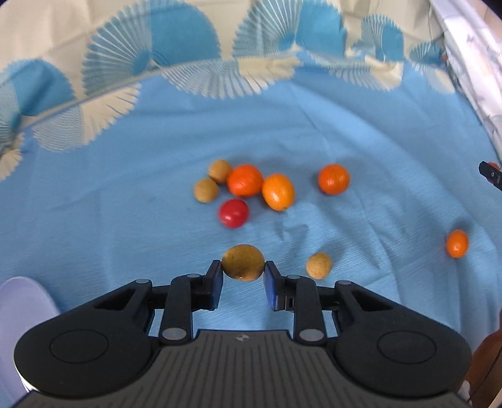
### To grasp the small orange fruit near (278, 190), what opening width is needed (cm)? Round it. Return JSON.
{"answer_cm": 3}

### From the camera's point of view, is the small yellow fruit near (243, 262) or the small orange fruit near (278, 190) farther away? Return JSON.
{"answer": "small orange fruit"}

